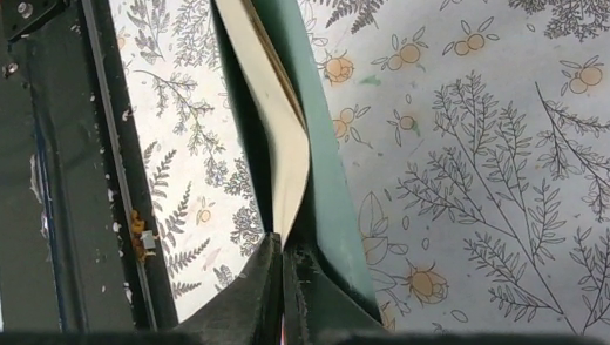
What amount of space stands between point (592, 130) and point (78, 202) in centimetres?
34.0

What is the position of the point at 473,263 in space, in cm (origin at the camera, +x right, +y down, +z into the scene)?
(8.4, 4.6, 25.8)

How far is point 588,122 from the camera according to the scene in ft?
0.834

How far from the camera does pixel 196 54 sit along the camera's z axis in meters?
0.369

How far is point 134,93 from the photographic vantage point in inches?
15.12

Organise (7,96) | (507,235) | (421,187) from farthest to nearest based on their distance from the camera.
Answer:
(7,96), (421,187), (507,235)

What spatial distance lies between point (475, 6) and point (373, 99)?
7.7 cm

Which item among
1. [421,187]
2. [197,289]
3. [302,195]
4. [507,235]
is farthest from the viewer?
[197,289]

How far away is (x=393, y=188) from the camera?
0.284 meters

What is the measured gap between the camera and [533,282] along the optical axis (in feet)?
0.804

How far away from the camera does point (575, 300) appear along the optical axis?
23.6cm

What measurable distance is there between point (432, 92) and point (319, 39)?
0.278 feet

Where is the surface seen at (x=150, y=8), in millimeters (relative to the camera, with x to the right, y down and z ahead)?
(-123, -130, 401)

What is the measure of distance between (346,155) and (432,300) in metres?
0.095

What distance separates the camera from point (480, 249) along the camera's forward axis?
0.258 meters

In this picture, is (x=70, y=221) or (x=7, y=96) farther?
(x=7, y=96)

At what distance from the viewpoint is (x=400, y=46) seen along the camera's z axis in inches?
12.03

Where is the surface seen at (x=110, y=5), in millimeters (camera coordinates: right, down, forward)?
(-164, -141, 422)

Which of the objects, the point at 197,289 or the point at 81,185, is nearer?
the point at 197,289

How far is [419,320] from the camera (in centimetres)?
26.1

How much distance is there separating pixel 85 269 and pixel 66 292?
0.89 inches

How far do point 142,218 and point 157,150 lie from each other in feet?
0.163

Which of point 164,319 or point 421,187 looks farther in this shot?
point 164,319
